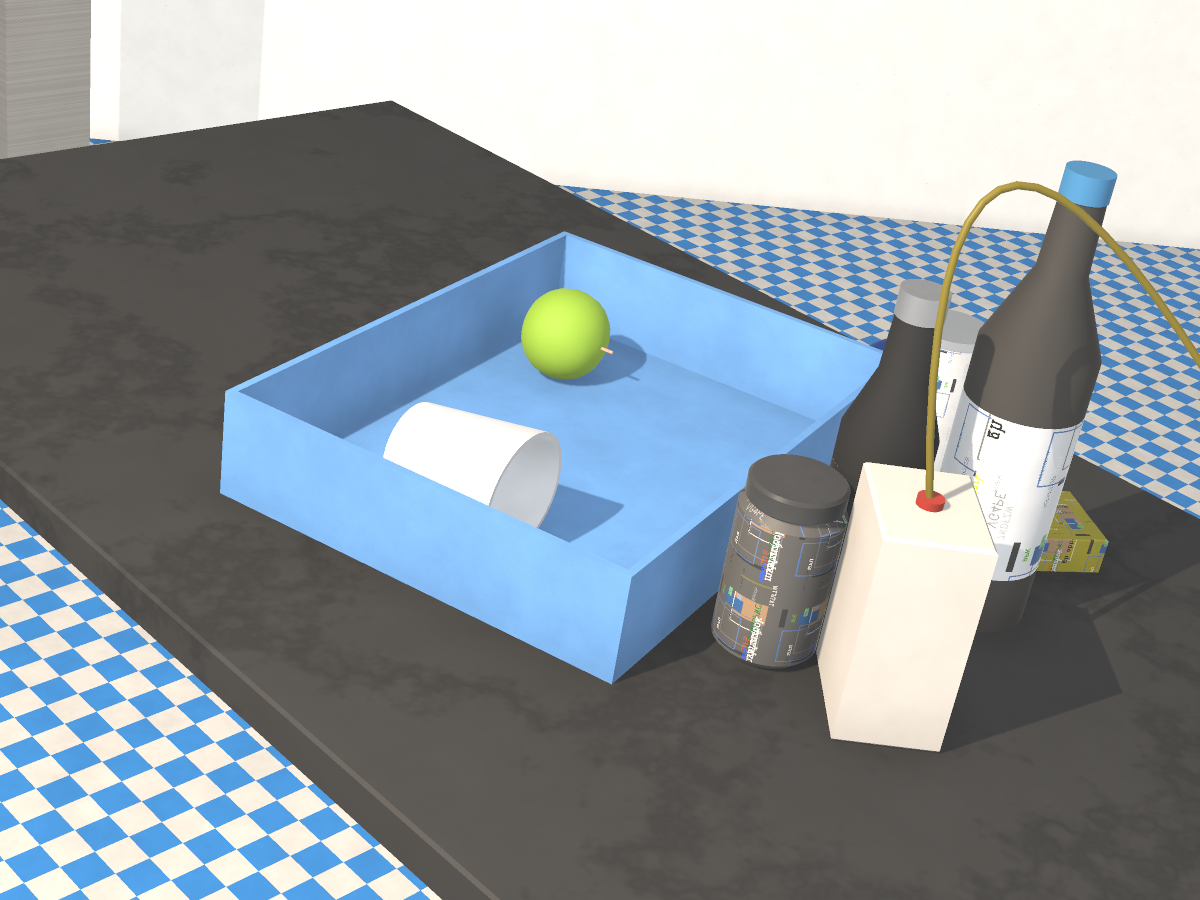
[request] Next, the distance between the bottle at (1032,394) and the jar at (781,561).
[reply] 18.4cm
[request] How far from pixel (252,385) is the cup at (480,458)?
[reply] 16.1cm
[request] Distance of the jar at (781,561) from the lens?
[reply] 103.8cm
[request] How far into the scene is the bottle at (1032,394), counting from the camera?
[reply] 106.9cm
[request] So how far away from us is the cup at (480,458) in this picture?
[reply] 109.7cm
[request] What's the range from the camera to pixel (979,371)?
[reply] 108.9cm
